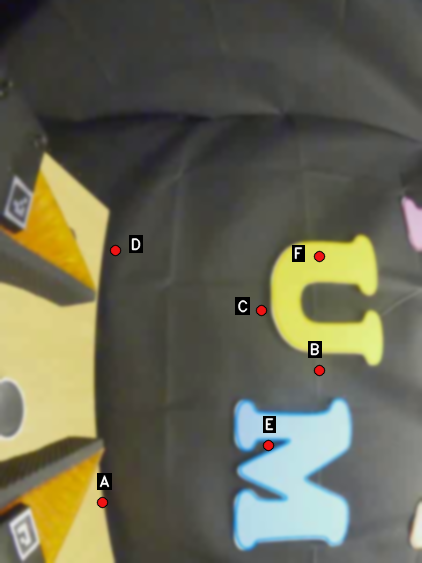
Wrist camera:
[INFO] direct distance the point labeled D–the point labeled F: 63.2 centimeters
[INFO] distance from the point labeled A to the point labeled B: 75.2 centimeters
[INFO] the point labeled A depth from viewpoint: 57.2 centimeters
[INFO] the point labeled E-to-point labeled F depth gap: 11.4 centimeters
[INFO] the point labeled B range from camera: 66.7 centimeters
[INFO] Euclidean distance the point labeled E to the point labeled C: 34.1 centimeters
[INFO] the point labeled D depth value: 80.0 centimeters
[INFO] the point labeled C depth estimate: 72.2 centimeters
